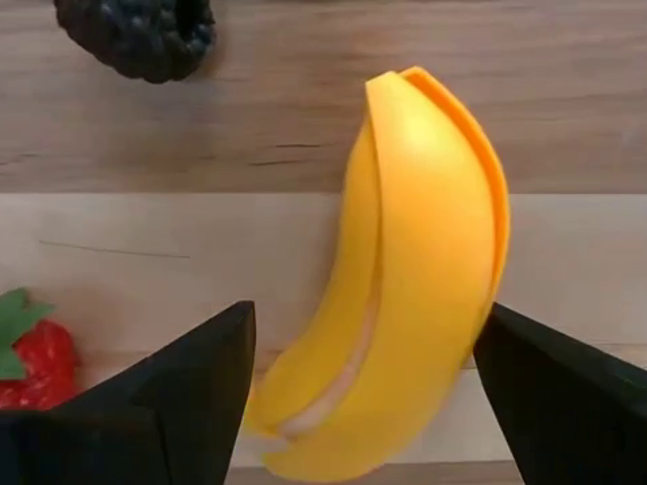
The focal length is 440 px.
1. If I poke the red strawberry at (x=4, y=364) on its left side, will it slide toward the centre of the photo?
yes
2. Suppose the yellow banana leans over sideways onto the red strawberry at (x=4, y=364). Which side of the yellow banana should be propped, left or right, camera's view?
left
